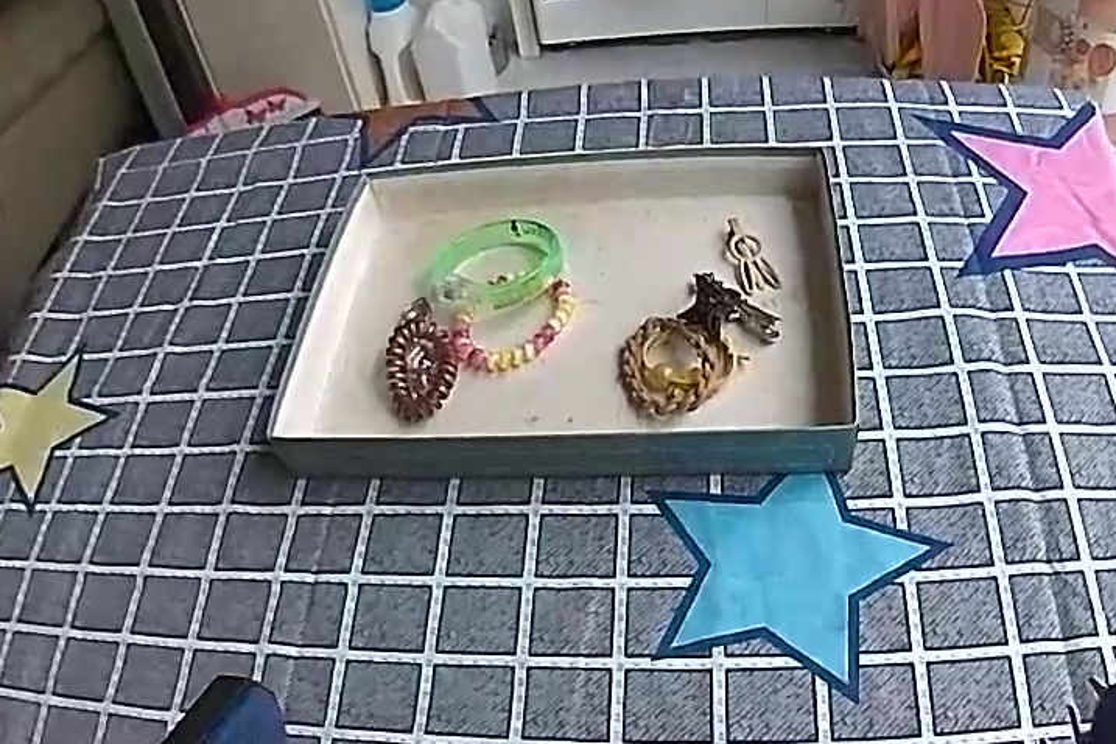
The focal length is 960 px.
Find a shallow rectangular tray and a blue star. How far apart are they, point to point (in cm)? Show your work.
Shallow rectangular tray: pixel (645, 218), depth ≈ 56.6 cm
Blue star: pixel (791, 562), depth ≈ 42.4 cm
Offset across the image ≈ 19.7 cm
Depth offset = 56.6 − 42.4 = 14.2 cm
Straight-line distance = √(offset across the image² + depth offset²) = √(19.7² + 14.2²) = 24.3 cm
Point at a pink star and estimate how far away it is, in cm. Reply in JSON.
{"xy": [1068, 204], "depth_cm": 55.9}
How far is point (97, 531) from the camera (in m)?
0.457
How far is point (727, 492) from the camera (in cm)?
44.9
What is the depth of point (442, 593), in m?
0.425
